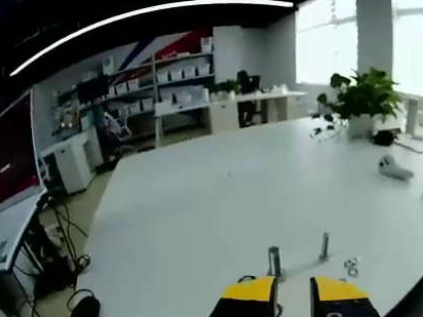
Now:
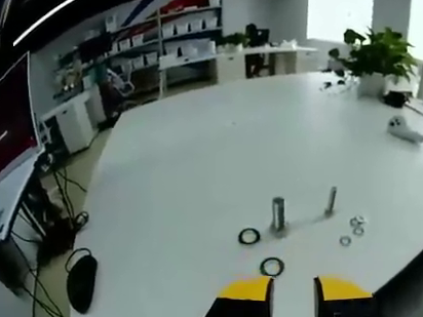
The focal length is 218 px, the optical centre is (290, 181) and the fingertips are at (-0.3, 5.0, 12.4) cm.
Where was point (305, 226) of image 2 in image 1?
[301, 271]
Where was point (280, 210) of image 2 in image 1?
[276, 259]
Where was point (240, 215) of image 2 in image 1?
[239, 263]
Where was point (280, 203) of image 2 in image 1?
[276, 252]
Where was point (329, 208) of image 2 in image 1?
[323, 254]
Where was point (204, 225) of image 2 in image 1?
[205, 272]
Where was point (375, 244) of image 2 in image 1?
[370, 282]
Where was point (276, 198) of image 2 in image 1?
[272, 248]
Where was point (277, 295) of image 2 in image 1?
out of view
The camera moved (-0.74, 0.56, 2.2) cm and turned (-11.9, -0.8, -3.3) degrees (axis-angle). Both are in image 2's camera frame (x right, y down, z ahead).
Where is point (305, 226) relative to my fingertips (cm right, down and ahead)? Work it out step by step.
In image 1: (301, 271)
Lens distortion: small
With the camera's turn undone = (301, 271) rotated by (11.9, 0.8, 3.3) degrees = (300, 222)
Parallax in x = 300 - 305 = -5 px, too small to triangulate
Depth ~ 35.7 cm
Right of the camera = (x - centre x) * depth / focal length = (305 - 290) * 35.7 / 218 = 2.5 cm
Down from the camera = (y - centre y) * depth / focal length = (226 - 181) * 35.7 / 218 = 7.4 cm
From the fingertips = (right, down, depth) - fingertips = (2.5, 7.4, 35.7) - (-0.3, 5.0, 12.4) = (2.8, 2.4, 23.3) cm
Between the fingers? no
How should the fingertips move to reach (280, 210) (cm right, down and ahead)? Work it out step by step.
In image 1: (276, 259)
Lens distortion: small
With the camera's turn undone = (276, 259) rotated by (11.9, 0.8, 3.3) degrees = (277, 210)
Parallax in x = 277 - 280 = -3 px, too small to triangulate
Depth ~ 31.1 cm
Right of the camera = (x - centre x) * depth / focal length = (280 - 290) * 31.1 / 218 = -1.4 cm
Down from the camera = (y - centre y) * depth / focal length = (210 - 181) * 31.1 / 218 = 4.1 cm
From the fingertips = (right, down, depth) - fingertips = (-1.4, 4.1, 31.1) - (-0.3, 5.0, 12.4) = (-1.1, -0.9, 18.7) cm
Between the fingers? no
